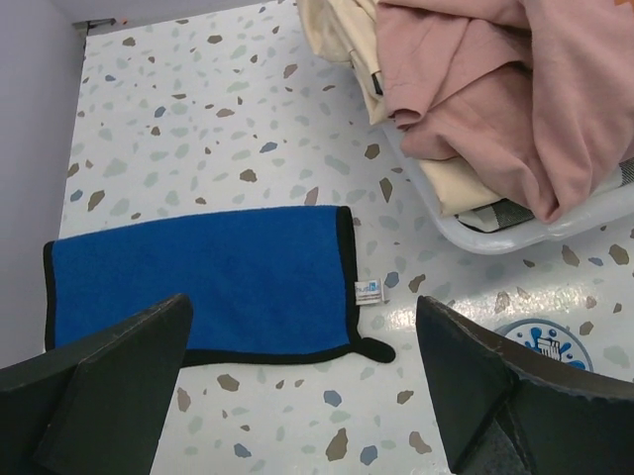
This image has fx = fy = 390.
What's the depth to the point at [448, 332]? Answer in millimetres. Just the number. 111
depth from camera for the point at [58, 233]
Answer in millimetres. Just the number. 419
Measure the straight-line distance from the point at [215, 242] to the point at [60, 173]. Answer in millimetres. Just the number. 228
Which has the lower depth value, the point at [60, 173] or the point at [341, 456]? point at [341, 456]
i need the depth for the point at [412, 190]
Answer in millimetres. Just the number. 377
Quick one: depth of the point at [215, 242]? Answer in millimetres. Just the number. 373
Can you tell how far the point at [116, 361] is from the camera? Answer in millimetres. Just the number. 94
